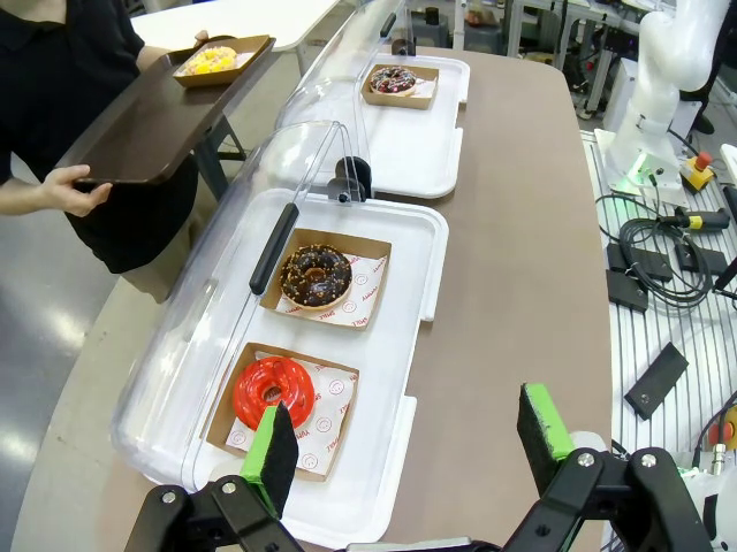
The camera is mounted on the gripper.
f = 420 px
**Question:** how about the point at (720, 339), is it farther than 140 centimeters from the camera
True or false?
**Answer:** false

